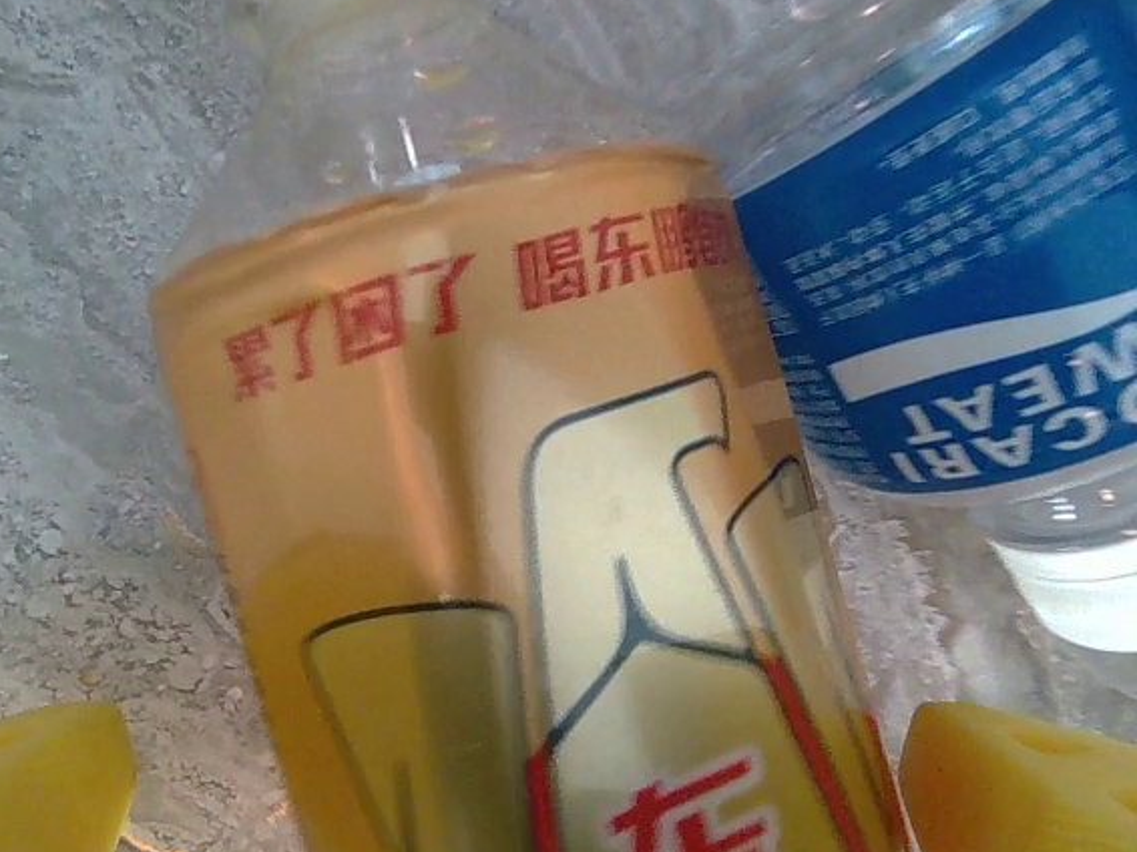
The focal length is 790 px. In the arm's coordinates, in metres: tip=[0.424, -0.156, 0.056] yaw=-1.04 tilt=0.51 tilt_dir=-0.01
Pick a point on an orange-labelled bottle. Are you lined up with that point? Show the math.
Orange-labelled bottle: pixel (517, 569)
Where the gripper would land: (515, 747)
Gap right in the image ~ -0.008 m
Gap up in the image ~ 0.027 m
Image right, in the arm's axes = (cos(yaw), sin(yaw)) = (cos(-1.04), sin(-1.04)) = (0.506, -0.862)
Image up, in the arm's axes = (-sin(yaw), cos(yaw)) = (0.862, 0.506)
Move = gap right * image right + gap up * image up = -0.008 * (0.506, -0.862) + 0.027 * (0.862, 0.506) = (0.019, 0.021) m
Target = tip + move = (0.424, -0.156) + (0.019, 0.021) = (0.443, -0.135) m
Distance to move = sqrt(0.019**2 + 0.021**2) = 0.028 m
Lined up (within 0.02 m)? 0.028 >= 0.02, so no
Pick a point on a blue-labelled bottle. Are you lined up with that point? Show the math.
Blue-labelled bottle: pixel (959, 270)
Where the gripper would land: (515, 747)
Gap right in the image ~ 0.043 m
Gap up in the image ~ 0.055 m
Image right, in the arm's axes = (cos(yaw), sin(yaw)) = (cos(-1.04), sin(-1.04)) = (0.506, -0.862)
Image up, in the arm's axes = (-sin(yaw), cos(yaw)) = (0.862, 0.506)
Move = gap right * image right + gap up * image up = 0.043 * (0.506, -0.862) + 0.055 * (0.862, 0.506) = (0.069, -0.009) m
Target = tip + move = (0.424, -0.156) + (0.069, -0.009) = (0.493, -0.165) m
Distance to move = sqrt(0.069**2 + (-0.009)**2) = 0.070 m
Lined up (within 0.02 m)? 0.070 >= 0.02, so no
